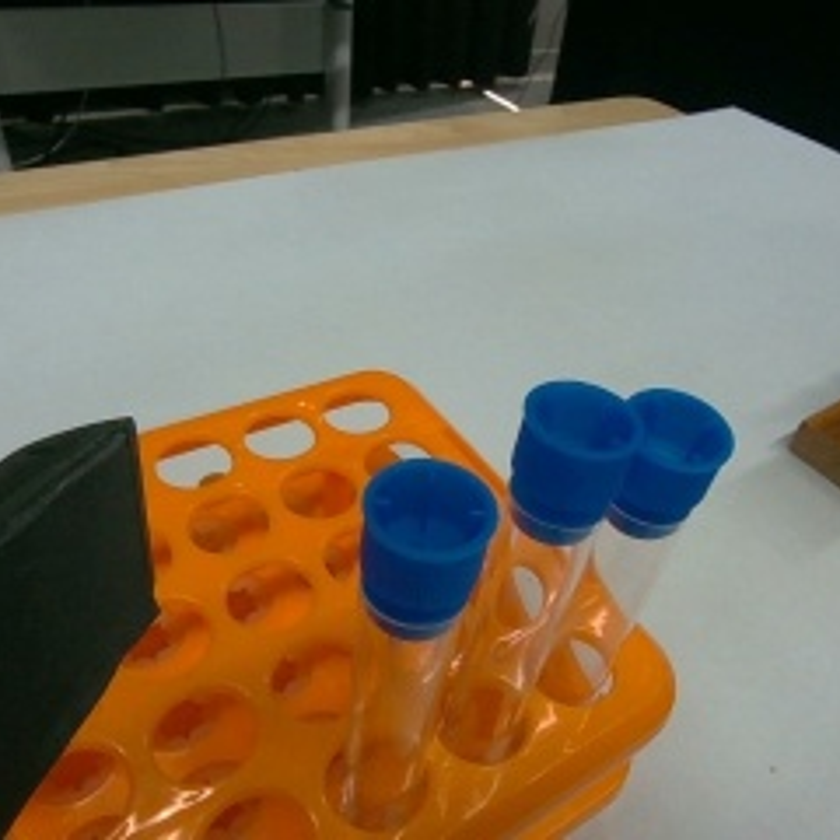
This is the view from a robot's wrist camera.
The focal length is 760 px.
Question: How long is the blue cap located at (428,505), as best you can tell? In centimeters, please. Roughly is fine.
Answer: 2

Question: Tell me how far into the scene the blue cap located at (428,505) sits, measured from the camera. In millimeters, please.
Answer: 93

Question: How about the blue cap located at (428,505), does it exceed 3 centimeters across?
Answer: no

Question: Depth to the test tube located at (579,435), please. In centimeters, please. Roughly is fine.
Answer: 10

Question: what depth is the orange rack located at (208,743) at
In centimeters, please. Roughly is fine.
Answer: 14

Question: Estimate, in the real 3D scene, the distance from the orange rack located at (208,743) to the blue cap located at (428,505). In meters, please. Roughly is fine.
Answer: 0.08

